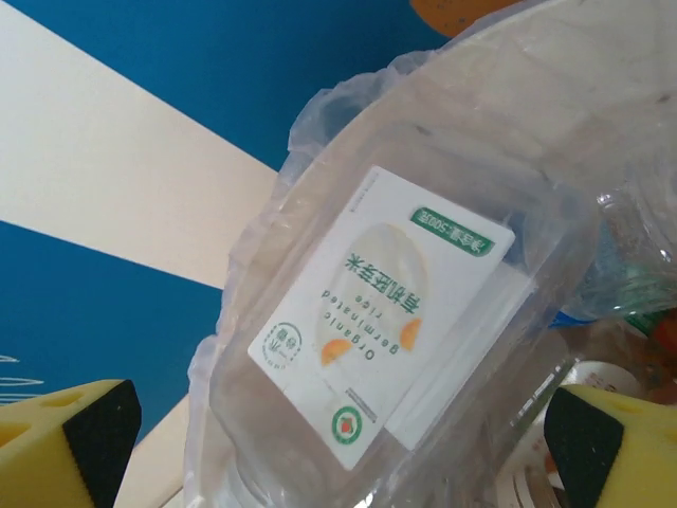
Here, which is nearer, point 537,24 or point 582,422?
point 582,422

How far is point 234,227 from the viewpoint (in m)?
0.34

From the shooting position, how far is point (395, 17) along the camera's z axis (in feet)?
0.89

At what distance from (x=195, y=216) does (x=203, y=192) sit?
0.02 metres

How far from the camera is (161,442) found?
1.718ft

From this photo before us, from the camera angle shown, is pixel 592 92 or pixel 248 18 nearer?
pixel 592 92

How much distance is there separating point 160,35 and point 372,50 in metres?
0.13

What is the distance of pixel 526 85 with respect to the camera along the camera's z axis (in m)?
0.15

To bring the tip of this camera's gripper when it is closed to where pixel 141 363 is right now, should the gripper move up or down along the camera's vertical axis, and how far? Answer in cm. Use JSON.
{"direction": "down", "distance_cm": 7.3}

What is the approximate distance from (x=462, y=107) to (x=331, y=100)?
0.186ft

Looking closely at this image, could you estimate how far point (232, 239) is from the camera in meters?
0.34

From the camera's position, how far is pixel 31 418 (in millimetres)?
72

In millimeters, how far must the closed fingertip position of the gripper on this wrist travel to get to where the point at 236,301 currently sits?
102

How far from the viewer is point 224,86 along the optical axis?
0.26 meters

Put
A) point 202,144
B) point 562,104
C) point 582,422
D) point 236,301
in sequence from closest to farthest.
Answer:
point 582,422 → point 562,104 → point 236,301 → point 202,144

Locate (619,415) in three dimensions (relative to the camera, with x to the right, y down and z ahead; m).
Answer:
(0.051, 0.029, 0.075)

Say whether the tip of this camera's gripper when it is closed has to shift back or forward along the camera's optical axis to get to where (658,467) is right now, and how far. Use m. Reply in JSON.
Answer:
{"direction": "back", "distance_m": 0.031}

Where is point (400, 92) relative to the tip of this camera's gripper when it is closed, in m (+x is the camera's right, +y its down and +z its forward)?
(0.024, -0.097, 0.068)

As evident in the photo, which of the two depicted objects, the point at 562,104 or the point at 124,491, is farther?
the point at 124,491

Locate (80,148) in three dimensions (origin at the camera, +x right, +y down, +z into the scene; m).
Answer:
(-0.154, -0.063, 0.248)

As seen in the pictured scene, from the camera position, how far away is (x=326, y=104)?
0.609 feet

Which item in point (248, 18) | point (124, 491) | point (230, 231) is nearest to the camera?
point (248, 18)

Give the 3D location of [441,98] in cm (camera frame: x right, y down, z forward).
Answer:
(4.1, -6.1, 16.2)

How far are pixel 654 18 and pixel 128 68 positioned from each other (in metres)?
0.24

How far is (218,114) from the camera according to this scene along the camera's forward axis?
0.880 ft

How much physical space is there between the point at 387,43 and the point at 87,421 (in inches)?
11.05

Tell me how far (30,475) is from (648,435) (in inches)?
3.88
